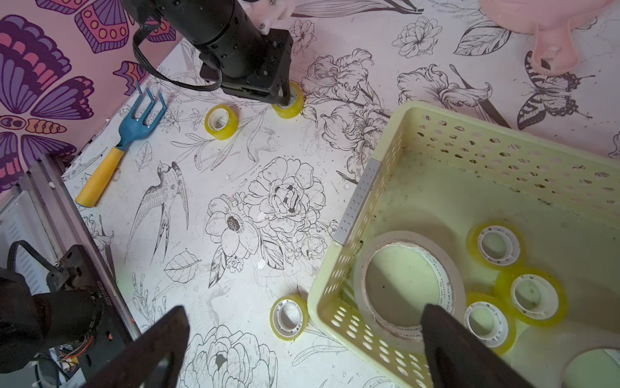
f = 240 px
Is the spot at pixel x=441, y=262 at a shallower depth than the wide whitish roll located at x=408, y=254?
Yes.

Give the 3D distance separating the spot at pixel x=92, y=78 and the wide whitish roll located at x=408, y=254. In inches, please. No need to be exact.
My estimate is 24 in.

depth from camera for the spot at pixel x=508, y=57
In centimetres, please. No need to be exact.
I'd estimate 30 cm.

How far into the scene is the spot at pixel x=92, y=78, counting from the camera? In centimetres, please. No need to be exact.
The spot at pixel x=92, y=78 sits about 44 cm away.

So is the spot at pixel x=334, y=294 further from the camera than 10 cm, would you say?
Yes.

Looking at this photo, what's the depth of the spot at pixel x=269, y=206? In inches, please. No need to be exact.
Roughly 13 in from the viewpoint.

